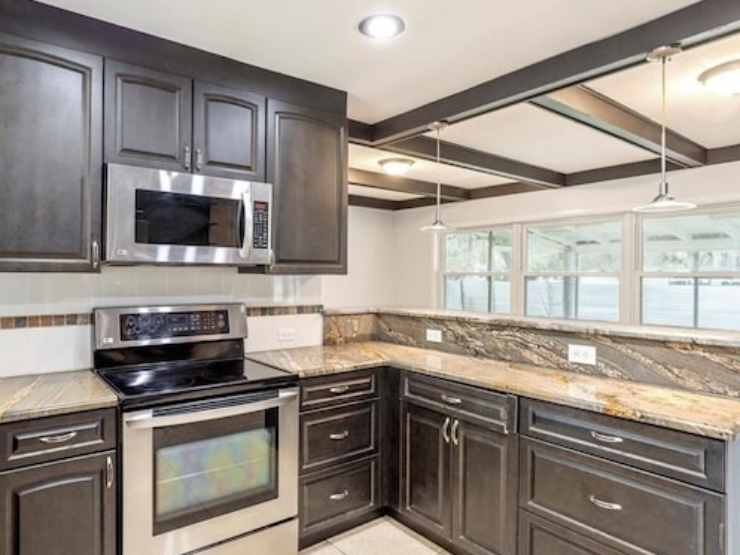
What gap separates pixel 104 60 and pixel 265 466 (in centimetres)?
194

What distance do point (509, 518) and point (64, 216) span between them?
7.55 ft

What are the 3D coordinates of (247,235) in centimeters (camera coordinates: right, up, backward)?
(-62, 21, -238)

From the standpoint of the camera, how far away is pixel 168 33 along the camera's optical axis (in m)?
2.03

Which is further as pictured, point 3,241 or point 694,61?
point 694,61

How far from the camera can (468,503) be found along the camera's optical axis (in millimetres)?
2369

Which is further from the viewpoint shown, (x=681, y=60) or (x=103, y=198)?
(x=681, y=60)

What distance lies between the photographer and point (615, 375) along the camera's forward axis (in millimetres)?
2359

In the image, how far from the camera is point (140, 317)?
7.72 feet

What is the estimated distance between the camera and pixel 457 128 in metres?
3.56

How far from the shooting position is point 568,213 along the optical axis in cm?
536

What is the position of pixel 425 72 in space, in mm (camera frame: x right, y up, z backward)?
(274, 1044, -2445)

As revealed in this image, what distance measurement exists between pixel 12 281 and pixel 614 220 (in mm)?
5132

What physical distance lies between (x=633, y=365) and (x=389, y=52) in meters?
1.82

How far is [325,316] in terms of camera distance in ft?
10.5

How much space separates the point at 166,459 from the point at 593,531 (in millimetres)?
1700

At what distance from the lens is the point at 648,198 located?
4756 millimetres

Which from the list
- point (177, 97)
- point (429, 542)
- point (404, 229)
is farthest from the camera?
point (404, 229)

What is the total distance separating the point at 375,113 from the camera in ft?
10.1

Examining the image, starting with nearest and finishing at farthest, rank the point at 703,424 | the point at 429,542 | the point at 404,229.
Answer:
1. the point at 703,424
2. the point at 429,542
3. the point at 404,229

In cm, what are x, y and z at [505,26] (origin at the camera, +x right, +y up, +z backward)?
(55, 104, -200)

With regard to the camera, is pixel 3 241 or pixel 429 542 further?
pixel 429 542

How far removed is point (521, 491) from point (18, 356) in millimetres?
2316
